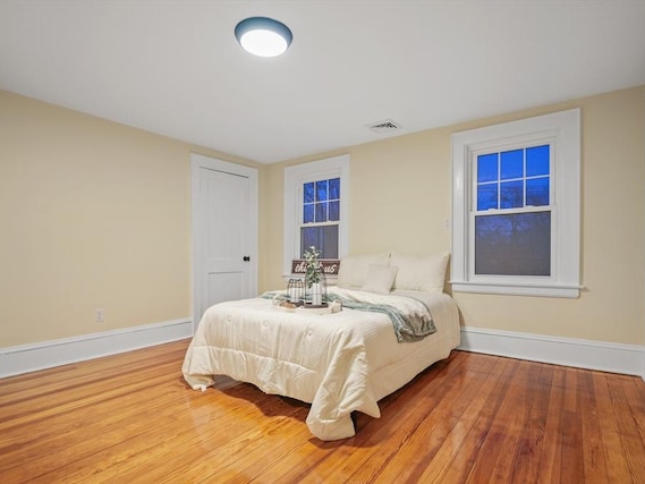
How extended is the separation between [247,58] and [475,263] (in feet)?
9.50

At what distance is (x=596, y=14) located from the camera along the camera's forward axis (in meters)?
2.03

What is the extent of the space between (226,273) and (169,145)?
1791 mm

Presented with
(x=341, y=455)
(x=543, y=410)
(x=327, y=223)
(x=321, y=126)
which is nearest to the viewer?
(x=341, y=455)

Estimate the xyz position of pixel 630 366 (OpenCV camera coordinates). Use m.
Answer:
(2.53, 1.02, 2.84)

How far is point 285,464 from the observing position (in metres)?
1.68

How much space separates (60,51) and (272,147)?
2497 millimetres

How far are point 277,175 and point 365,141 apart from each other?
5.33 feet

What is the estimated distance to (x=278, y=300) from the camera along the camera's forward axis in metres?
2.79

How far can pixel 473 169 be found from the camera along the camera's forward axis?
12.3ft

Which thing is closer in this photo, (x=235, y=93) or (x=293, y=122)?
(x=235, y=93)

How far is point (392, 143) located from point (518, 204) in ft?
5.12

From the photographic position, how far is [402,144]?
13.6 ft

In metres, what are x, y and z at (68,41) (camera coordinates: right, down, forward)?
(-1.67, -1.32, 2.36)

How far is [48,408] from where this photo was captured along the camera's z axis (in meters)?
2.35

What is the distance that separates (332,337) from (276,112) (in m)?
2.41

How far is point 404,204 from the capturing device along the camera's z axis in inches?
162

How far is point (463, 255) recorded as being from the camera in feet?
12.1

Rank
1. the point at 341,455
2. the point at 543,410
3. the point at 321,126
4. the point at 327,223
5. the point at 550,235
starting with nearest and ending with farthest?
the point at 341,455, the point at 543,410, the point at 550,235, the point at 321,126, the point at 327,223

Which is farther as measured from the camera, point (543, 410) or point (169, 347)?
point (169, 347)

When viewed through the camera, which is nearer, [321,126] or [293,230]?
[321,126]

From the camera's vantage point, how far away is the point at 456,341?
347cm

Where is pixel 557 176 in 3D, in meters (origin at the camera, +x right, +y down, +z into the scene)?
(2.18, -0.61, 3.23)
